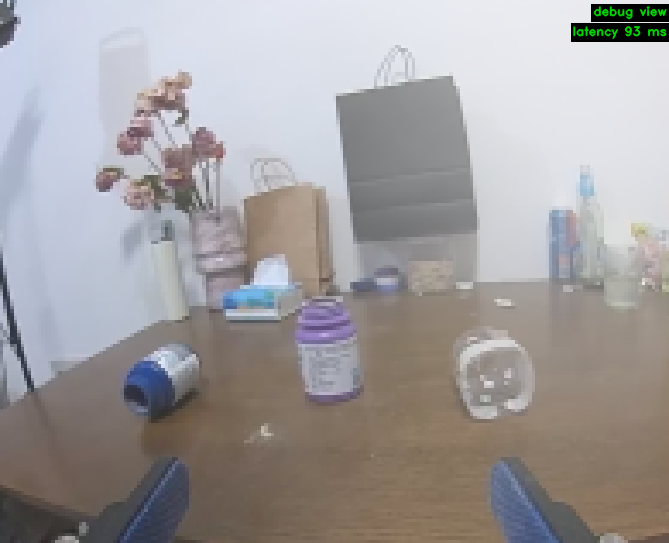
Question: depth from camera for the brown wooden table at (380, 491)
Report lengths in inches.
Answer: 9.8 in, roughly.

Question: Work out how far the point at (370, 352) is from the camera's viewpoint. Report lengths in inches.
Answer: Depth: 20.9 in.

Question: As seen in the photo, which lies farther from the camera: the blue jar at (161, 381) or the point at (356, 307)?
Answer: The point at (356, 307) sits farther back.

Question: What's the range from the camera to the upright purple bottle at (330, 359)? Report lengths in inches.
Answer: I'd estimate 15.4 in.

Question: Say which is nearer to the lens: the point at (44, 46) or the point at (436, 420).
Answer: The point at (436, 420) is closer.

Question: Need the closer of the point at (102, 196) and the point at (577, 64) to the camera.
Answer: The point at (577, 64).

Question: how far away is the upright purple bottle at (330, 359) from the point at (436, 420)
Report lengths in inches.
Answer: Straight line: 4.6 in.

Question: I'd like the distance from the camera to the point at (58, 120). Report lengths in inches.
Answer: 44.3 in.

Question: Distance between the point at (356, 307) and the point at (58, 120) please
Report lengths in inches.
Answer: It's about 47.5 in.

